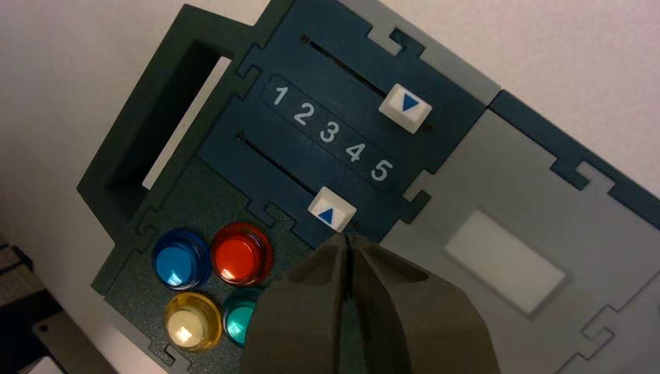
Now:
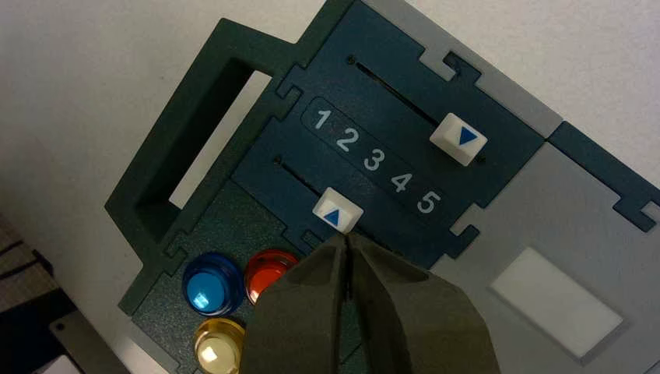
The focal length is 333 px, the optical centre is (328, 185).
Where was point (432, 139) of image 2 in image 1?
[380, 109]
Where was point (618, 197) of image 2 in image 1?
[554, 158]
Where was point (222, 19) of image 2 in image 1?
[185, 5]
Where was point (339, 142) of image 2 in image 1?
[296, 117]
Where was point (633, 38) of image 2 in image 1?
[579, 22]
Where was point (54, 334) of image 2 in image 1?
[37, 336]
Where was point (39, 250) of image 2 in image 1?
[19, 246]
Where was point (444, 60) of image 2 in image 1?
[390, 36]
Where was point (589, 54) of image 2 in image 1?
[540, 38]
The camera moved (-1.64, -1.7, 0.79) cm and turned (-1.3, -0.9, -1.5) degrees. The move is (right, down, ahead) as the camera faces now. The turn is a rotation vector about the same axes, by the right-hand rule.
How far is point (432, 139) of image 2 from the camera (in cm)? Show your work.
Match in image 1: (380, 109)
Lens distortion: small
With the camera's turn undone = (380, 109) rotated by (1.3, 0.9, 1.5) degrees = (388, 102)
Shift in x = 388 − 432 = -44 px
Pixels from centre = 388 − 328 = 60 px
Depth = (focal length × move right − pixels from centre × move ahead) ÷ shift = (333 × (-1.64) − 60 × 0.79) ÷ (-44) = (-546.12 − 47.4) ÷ (-44) = -593.52 ÷ (-44) = 13.5 cm
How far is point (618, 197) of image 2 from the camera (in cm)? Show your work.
Match in image 1: (554, 158)
Lens distortion: small
With the camera's turn undone = (554, 158) rotated by (1.3, 0.9, 1.5) degrees = (563, 156)
Shift in x = 563 − 618 = -55 px
Pixels from centre = 563 − 328 = 235 px
Depth = (focal length × move right − pixels from centre × move ahead) ÷ shift = (333 × (-1.64) − 235 × 0.79) ÷ (-55) = (-546.12 − 185.65) ÷ (-55) = -731.77 ÷ (-55) = 13.3 cm
